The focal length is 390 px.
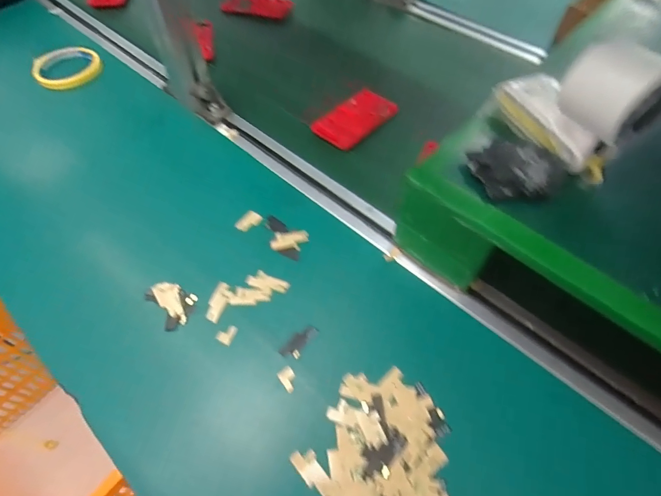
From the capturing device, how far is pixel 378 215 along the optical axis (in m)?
0.451

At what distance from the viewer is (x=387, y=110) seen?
0.529m

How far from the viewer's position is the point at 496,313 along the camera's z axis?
383 mm

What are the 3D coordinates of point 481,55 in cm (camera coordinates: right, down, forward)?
(26.2, -33.5, 68.0)

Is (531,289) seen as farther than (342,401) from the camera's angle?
Yes

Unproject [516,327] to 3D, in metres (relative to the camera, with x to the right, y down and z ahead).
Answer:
(0.180, 0.077, 0.377)

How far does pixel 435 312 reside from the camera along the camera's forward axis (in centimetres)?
39.9

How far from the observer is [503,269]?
1.433 feet

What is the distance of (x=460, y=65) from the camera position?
709 mm

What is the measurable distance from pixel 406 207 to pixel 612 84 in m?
0.172

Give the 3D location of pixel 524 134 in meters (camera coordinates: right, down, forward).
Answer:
(0.171, -0.100, 0.346)

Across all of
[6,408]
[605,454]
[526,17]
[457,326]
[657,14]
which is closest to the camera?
[605,454]

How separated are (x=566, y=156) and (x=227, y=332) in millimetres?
336

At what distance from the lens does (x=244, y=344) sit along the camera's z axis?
0.369 m

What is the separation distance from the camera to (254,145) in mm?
508

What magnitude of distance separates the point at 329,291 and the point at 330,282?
10 millimetres

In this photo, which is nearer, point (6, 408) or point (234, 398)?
point (234, 398)

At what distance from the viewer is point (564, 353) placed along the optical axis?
36.0 cm

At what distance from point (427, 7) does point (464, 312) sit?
0.609 metres

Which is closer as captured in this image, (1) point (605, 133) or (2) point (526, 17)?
(1) point (605, 133)

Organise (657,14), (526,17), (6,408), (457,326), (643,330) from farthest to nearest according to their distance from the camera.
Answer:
(6,408) > (526,17) > (657,14) > (457,326) > (643,330)

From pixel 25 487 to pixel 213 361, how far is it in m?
0.827

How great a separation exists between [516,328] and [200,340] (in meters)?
0.302
